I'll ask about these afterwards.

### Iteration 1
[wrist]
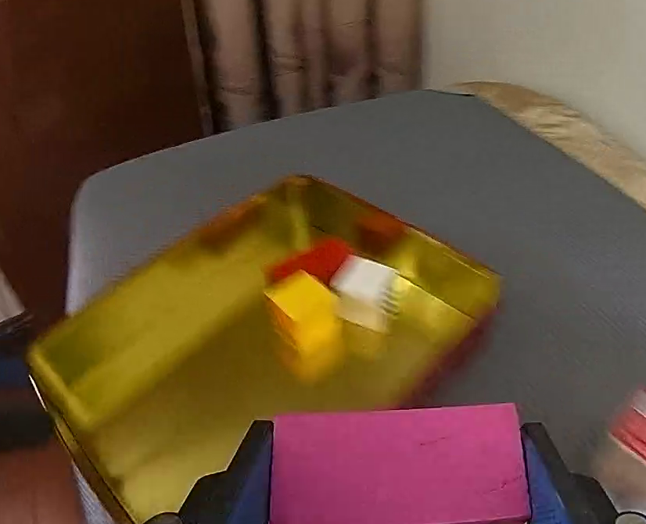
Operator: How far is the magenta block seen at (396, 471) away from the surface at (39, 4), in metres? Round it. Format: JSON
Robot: {"answer_m": 1.00}

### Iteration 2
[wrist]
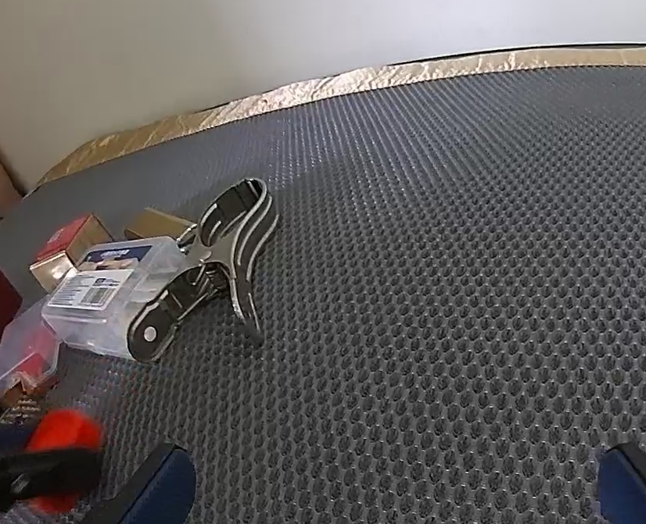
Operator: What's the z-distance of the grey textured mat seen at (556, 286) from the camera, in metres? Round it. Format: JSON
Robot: {"answer_m": 0.18}
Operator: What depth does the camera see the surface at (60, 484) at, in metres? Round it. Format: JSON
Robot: {"answer_m": 0.15}

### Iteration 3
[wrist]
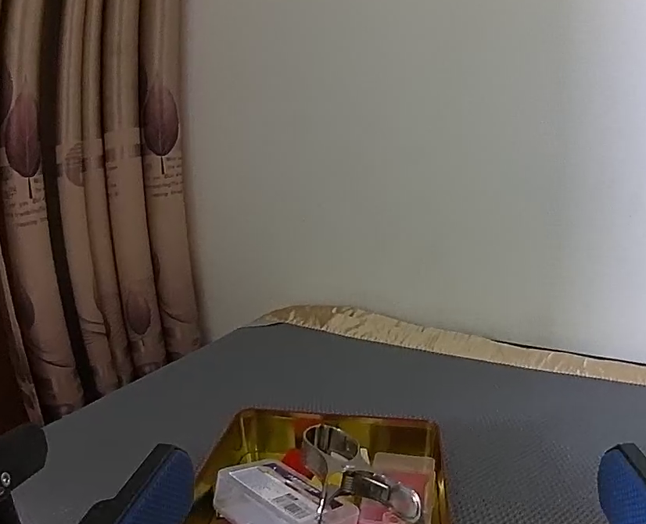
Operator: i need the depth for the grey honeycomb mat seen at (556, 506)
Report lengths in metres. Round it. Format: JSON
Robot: {"answer_m": 0.33}
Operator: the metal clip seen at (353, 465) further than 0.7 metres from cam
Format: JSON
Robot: {"answer": false}
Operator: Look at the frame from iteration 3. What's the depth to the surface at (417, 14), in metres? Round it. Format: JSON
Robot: {"answer_m": 0.67}
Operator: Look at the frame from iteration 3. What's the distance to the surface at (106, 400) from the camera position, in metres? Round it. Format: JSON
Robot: {"answer_m": 0.55}
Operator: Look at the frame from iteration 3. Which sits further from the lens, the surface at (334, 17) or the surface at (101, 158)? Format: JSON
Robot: {"answer": "surface at (101, 158)"}
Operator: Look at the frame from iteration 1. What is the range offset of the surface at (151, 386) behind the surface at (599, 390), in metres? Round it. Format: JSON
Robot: {"answer_m": 0.04}
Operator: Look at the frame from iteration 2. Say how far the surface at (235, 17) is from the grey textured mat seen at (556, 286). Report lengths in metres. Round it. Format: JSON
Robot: {"answer_m": 0.47}
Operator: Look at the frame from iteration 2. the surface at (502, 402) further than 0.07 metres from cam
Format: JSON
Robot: {"answer": true}
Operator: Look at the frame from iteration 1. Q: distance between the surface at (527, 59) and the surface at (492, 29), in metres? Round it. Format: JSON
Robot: {"answer_m": 0.08}
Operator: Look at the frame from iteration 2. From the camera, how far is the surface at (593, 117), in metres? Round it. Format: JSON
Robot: {"answer_m": 0.26}
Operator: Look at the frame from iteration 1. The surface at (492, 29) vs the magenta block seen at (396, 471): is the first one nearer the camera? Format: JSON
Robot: {"answer": false}
